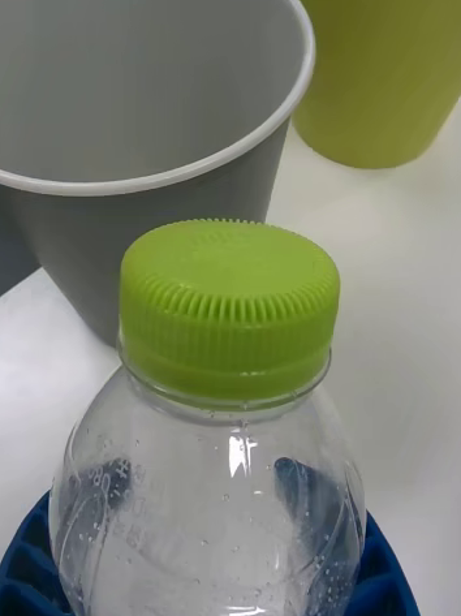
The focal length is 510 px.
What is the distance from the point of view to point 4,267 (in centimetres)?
129.7

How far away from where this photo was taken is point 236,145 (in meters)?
0.225

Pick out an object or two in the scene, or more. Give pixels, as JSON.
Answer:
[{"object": "lime-green cap", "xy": [229, 308]}]

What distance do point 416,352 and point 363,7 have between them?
26.8 cm

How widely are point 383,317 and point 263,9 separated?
0.257 m

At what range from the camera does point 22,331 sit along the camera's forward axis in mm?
434

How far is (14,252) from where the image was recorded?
4.331ft

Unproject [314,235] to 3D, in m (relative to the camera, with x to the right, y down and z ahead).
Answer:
(0.079, -0.068, 0.488)

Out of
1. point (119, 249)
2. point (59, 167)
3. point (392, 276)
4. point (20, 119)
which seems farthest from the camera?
point (392, 276)

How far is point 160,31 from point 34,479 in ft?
1.102

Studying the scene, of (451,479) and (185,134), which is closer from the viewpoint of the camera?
(451,479)

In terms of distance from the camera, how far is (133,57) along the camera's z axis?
37.0cm

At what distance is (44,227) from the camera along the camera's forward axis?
0.796 ft

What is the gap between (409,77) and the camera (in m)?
0.428

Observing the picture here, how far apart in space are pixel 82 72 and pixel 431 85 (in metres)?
0.286

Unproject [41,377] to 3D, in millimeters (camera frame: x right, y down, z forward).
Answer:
(-156, 57, 414)

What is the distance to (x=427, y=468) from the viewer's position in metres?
0.381

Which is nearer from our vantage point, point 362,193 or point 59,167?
point 59,167
